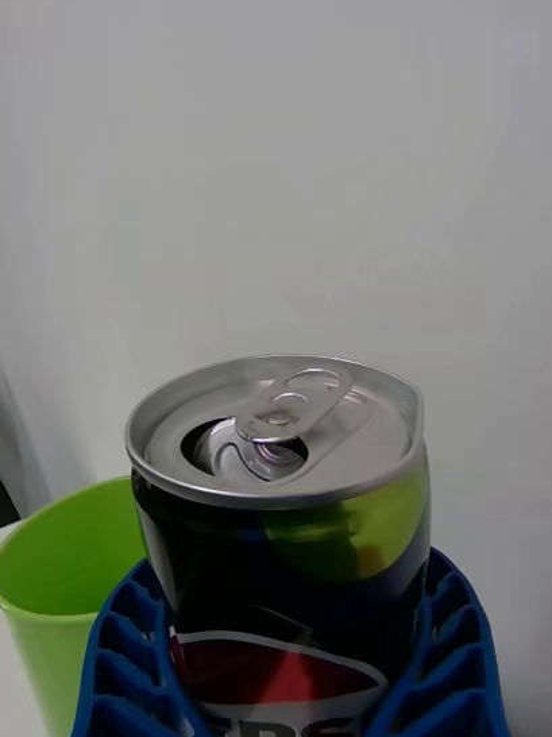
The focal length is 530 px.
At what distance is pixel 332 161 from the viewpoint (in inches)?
10.08

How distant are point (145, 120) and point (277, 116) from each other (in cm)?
16.6

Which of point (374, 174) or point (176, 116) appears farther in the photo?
point (176, 116)

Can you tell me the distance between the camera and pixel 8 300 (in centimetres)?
107.5

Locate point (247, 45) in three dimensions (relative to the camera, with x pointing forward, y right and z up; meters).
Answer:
(0.284, -0.015, 0.173)

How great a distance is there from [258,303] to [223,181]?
0.261ft

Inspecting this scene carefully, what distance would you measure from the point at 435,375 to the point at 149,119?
11.70 inches

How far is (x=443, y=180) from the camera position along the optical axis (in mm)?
209

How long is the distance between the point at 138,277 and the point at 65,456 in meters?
0.688

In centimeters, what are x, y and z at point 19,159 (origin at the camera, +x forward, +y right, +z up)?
(72.3, -34.7, 28.2)

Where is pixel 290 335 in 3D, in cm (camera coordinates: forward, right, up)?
(32.0, 0.9, 2.0)

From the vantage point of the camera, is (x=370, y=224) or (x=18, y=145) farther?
(x=18, y=145)

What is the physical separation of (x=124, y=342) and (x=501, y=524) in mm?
441

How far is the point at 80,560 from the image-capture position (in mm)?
421

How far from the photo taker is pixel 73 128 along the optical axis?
52.9cm

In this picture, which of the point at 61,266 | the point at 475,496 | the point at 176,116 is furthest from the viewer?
the point at 61,266

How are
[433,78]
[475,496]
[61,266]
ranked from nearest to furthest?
1. [433,78]
2. [475,496]
3. [61,266]

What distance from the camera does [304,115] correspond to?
26.4 centimetres

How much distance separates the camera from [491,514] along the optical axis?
9.12 inches

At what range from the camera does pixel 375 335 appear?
26.2 centimetres

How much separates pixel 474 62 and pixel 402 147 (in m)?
0.042

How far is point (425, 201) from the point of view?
219mm

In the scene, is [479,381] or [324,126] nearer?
[479,381]
